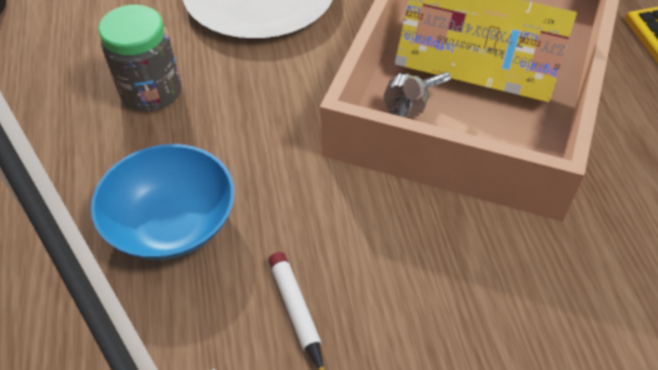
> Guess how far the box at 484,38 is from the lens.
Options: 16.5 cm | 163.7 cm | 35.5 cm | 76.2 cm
76.2 cm
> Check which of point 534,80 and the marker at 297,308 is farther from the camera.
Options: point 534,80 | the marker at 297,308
point 534,80
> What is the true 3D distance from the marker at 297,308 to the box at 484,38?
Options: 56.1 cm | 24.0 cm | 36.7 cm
36.7 cm
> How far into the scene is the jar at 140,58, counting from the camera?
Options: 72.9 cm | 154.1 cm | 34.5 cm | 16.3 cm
72.9 cm
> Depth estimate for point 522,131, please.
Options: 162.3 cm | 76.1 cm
76.1 cm
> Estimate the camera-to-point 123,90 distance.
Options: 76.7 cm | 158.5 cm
76.7 cm
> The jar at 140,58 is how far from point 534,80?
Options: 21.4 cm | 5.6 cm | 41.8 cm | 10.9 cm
41.8 cm
